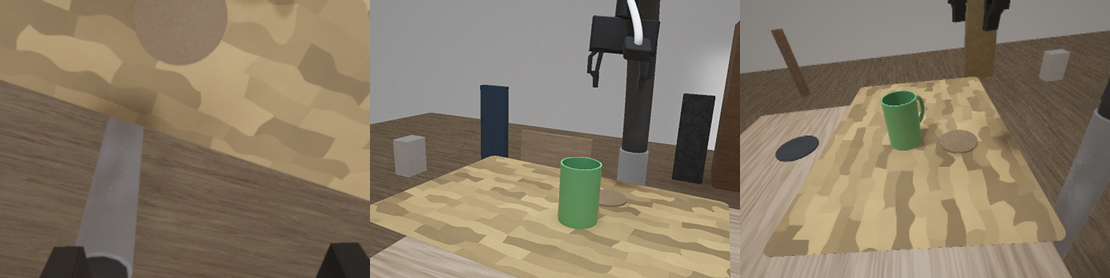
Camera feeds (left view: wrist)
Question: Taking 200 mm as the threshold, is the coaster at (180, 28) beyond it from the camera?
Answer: yes

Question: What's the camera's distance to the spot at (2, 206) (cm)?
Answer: ~162.7 cm

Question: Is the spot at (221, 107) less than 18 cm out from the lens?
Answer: no

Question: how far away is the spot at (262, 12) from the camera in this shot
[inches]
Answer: ~11.6 in

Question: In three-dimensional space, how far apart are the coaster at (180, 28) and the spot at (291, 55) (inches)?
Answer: ~4.5 in

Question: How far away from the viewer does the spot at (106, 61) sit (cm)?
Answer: ~31.2 cm

